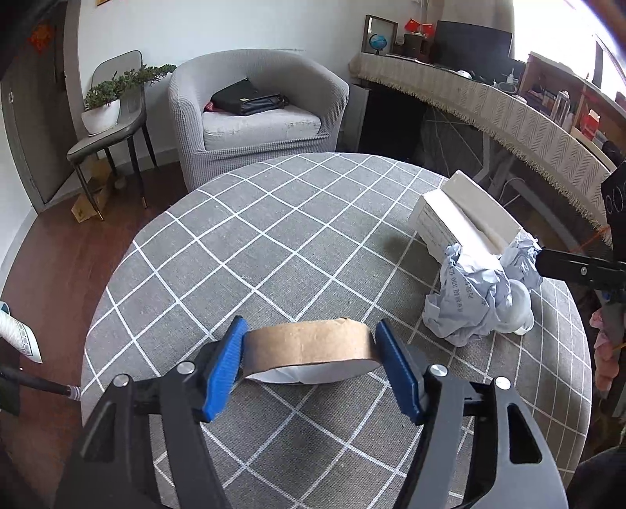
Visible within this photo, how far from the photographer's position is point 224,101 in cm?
86.9

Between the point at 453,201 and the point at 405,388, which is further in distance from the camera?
the point at 453,201

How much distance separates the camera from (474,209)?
0.152 metres

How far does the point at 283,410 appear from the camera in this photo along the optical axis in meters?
0.102

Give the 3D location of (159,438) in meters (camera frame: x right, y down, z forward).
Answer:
(-0.079, 0.093, 0.079)

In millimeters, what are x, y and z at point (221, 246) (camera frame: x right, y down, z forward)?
(-66, -10, 167)

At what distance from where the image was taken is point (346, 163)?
0.269 m

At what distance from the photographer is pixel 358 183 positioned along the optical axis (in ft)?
0.793

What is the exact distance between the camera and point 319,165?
25.8cm

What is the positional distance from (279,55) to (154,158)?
928 mm

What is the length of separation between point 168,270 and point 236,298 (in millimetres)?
57

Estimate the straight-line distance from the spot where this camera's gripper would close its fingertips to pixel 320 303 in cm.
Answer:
1.8

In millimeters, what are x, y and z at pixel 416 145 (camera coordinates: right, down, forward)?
(721, -788, 1408)

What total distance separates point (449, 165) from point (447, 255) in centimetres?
143.0

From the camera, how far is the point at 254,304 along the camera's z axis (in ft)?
0.461

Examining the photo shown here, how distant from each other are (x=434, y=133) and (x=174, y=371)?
166.8cm

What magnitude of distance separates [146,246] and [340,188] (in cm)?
18.4

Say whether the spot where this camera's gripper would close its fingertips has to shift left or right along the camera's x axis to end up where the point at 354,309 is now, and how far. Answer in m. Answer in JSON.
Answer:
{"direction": "right", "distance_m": 0.027}

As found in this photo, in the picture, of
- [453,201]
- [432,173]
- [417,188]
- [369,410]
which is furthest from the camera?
[432,173]

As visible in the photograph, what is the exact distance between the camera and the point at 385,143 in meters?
1.351

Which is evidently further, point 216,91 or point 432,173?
point 216,91

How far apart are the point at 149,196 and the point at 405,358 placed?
1.341 metres

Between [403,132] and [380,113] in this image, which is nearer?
[380,113]

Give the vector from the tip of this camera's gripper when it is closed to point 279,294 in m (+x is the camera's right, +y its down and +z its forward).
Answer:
(-0.019, -0.013, 0.016)

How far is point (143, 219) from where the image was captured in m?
0.913

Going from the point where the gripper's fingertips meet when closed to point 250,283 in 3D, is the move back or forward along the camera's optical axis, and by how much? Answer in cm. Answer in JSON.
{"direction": "forward", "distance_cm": 1.9}

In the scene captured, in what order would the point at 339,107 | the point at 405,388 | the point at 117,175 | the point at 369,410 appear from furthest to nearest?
the point at 117,175 > the point at 339,107 > the point at 369,410 > the point at 405,388
